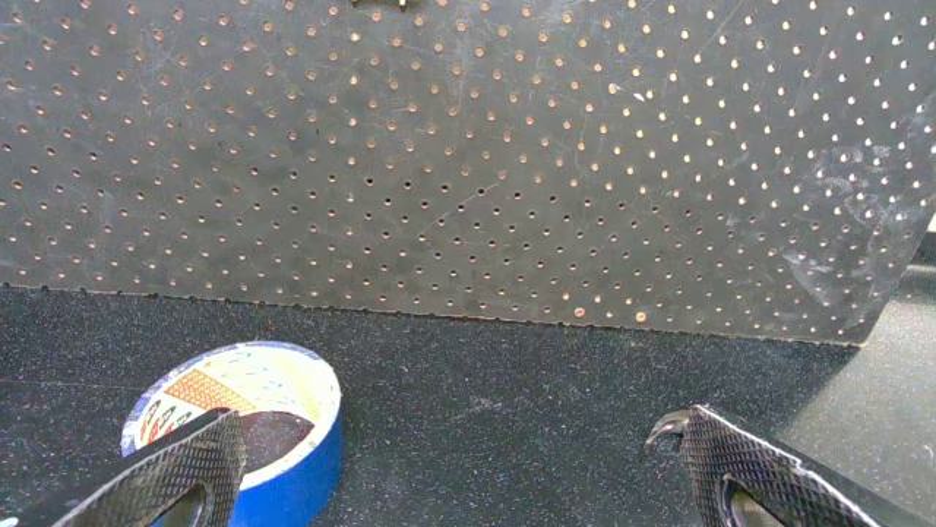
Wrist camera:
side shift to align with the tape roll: left: 10.8 centimeters
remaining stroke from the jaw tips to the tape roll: 12.2 centimeters
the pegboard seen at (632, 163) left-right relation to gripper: right
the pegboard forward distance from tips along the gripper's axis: 24.4 centimeters
